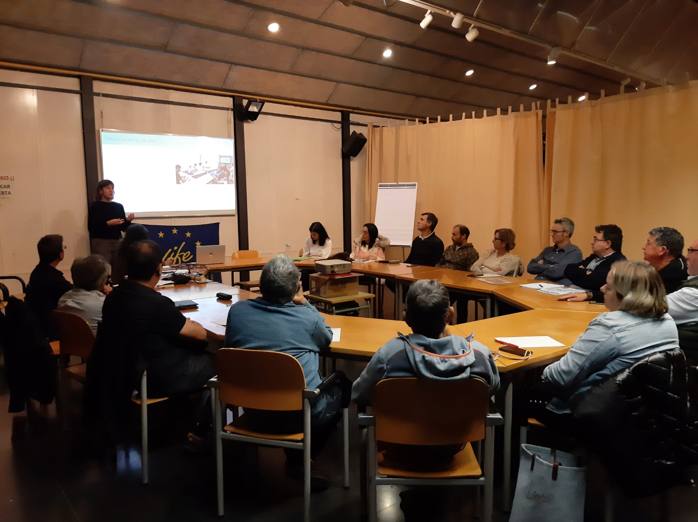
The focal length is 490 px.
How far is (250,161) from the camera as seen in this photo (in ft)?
22.8

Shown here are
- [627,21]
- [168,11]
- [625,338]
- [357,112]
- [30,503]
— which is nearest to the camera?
[625,338]

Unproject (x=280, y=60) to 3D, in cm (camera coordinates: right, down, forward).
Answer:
(-90, -263, 639)

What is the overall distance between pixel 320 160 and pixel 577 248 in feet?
14.4

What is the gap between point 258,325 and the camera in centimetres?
208

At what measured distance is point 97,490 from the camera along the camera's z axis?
234cm

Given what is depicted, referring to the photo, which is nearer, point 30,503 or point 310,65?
point 30,503

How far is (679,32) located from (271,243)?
255 inches

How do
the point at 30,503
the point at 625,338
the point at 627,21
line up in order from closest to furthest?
1. the point at 625,338
2. the point at 30,503
3. the point at 627,21

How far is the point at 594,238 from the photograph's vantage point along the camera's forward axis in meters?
3.83

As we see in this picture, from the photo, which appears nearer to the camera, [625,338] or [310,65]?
[625,338]

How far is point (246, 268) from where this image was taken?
17.7 feet

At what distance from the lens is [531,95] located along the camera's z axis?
9.00m

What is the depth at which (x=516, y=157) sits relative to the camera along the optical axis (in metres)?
6.18

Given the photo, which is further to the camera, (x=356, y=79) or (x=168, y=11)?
(x=356, y=79)

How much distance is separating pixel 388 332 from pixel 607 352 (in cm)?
108

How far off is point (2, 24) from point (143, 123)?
1.62 metres

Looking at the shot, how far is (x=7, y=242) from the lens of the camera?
5.22 m

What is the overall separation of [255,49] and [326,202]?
102 inches

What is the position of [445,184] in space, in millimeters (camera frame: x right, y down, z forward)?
(1383, -1093, 7000)

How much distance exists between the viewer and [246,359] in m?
1.94

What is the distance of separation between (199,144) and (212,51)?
46.2 inches

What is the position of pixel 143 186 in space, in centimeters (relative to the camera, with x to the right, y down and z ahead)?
(-252, -91, 599)
